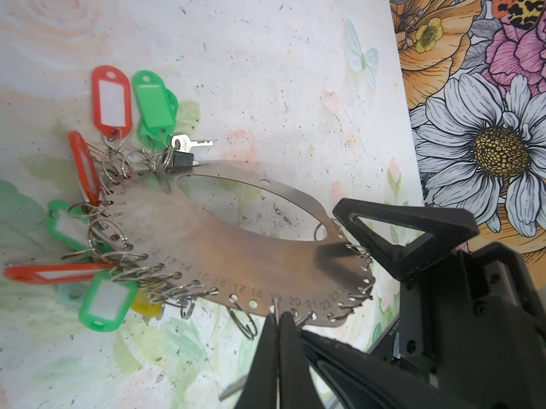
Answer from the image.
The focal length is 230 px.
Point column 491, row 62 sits 17.3 in from the camera.
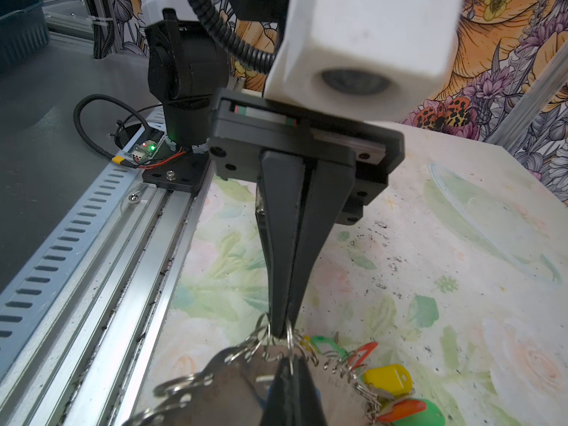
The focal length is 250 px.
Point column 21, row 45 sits 18.3 in from the camera.
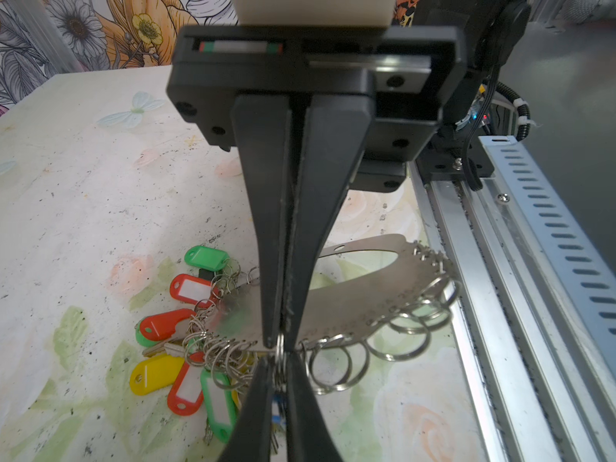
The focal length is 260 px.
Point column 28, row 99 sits 18.2 in from the camera.
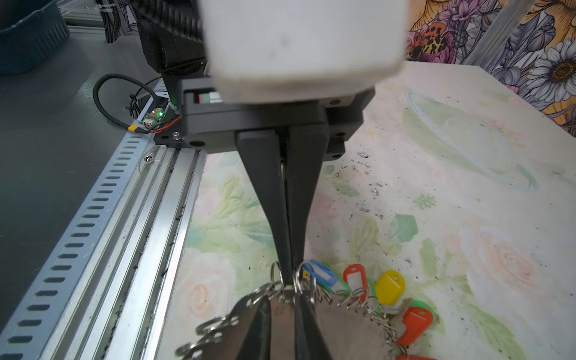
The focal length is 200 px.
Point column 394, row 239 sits 9.6 in from the camera.
